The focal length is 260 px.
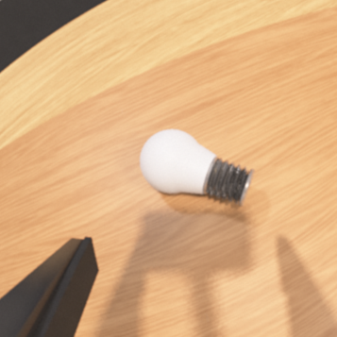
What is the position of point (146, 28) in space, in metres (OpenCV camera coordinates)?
(-0.028, -0.166, 0.273)

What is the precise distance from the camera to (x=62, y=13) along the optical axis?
1.88 metres

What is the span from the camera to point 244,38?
0.23 m

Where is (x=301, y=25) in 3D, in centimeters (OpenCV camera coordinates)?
(14.8, -15.8, 22.8)

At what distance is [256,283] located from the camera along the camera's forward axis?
0.484 feet

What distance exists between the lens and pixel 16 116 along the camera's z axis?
26.1cm

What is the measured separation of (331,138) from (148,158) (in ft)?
0.47

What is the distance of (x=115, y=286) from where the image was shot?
166 millimetres

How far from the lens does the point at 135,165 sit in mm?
200

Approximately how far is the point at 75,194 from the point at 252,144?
14.6 cm

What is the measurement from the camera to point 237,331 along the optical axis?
5.41 inches

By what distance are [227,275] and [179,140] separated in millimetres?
92

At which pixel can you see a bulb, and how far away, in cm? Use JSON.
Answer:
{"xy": [192, 168], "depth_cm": 15.0}

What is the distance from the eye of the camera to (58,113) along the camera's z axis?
0.24m
